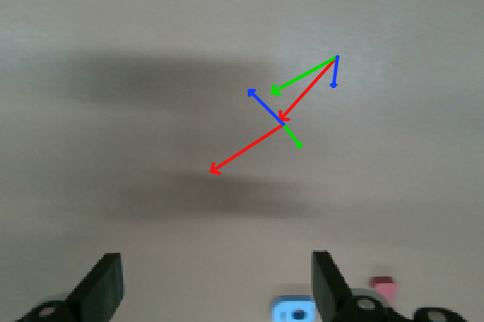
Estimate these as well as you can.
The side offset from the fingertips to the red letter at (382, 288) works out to 0.122 meters to the right.
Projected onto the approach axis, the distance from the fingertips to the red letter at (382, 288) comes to 0.073 meters.
